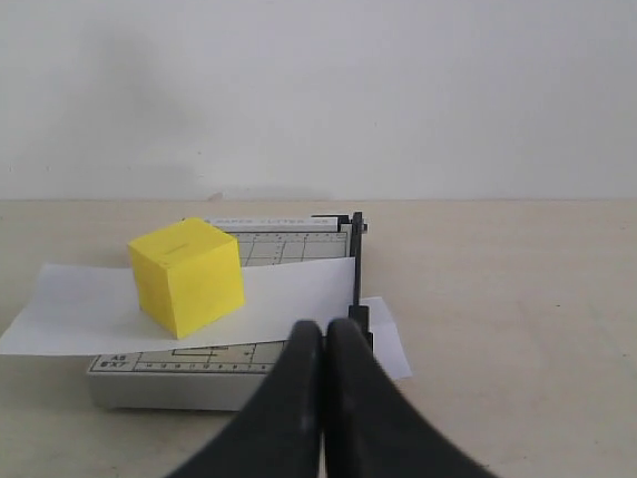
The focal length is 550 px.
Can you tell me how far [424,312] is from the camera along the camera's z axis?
1.598ft

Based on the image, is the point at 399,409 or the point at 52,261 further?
the point at 52,261

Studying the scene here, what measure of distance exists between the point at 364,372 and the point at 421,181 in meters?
0.60

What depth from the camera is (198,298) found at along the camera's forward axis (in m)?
0.41

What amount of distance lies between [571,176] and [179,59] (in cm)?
47.8

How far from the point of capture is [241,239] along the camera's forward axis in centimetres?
54.7

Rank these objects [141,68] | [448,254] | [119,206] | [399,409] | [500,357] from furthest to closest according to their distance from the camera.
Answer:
[119,206], [141,68], [448,254], [500,357], [399,409]

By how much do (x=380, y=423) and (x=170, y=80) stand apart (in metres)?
0.62

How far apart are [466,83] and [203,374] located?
0.42 m

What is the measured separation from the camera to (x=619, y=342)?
0.44 m

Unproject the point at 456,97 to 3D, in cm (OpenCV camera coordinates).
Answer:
(15.6, -16.0, 61.2)

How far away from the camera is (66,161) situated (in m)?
0.71

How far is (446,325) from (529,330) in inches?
2.64

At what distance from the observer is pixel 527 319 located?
47.1 centimetres

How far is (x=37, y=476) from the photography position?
1.192 ft

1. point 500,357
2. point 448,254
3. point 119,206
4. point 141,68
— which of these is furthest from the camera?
point 119,206

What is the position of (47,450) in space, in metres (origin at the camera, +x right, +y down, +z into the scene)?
(-0.181, 0.141, 0.381)

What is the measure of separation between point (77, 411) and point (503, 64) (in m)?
0.52

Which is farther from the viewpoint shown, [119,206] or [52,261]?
[119,206]

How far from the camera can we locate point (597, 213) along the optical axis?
0.63m

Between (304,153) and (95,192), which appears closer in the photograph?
(304,153)

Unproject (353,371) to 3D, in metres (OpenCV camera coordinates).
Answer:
(0.006, 0.022, 0.094)

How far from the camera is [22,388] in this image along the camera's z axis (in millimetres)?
434
